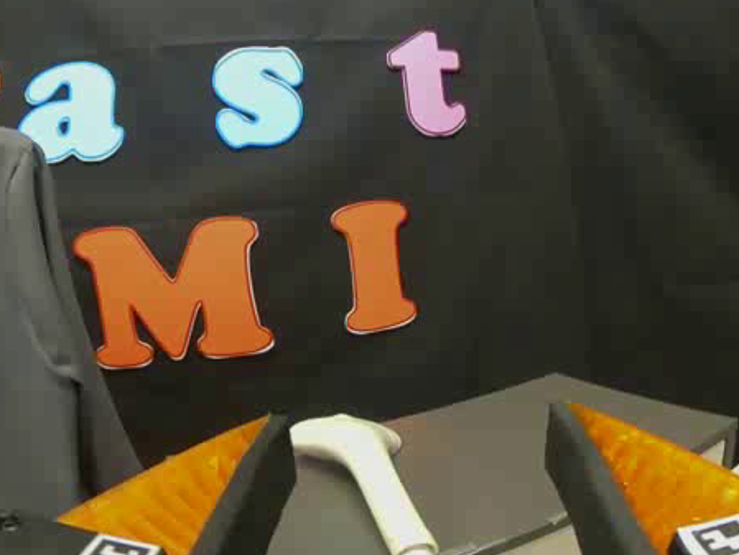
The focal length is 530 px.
Q: Camera distance of the spot at pixel <298, 33>? Roughly is fine.
A: I'd say 43 inches.
Q: Camera distance of the spot at pixel <555, 46>? Roughly is fine.
A: I'd say 51 inches.
Q: Camera distance of the spot at pixel <669, 203>? Roughly is fine.
A: I'd say 43 inches.
Q: Camera distance of the spot at pixel <130, 155>? Roughly is fine.
A: I'd say 38 inches.
Q: Camera distance of the spot at pixel <415, 364>? Roughly is fine.
A: I'd say 50 inches.
Q: Camera distance of the spot at pixel <144, 2>? Roughly is fine.
A: I'd say 37 inches.
Q: What's the depth of the spot at pixel <473, 264> in this frame? Roughly is fine.
A: Maybe 51 inches.
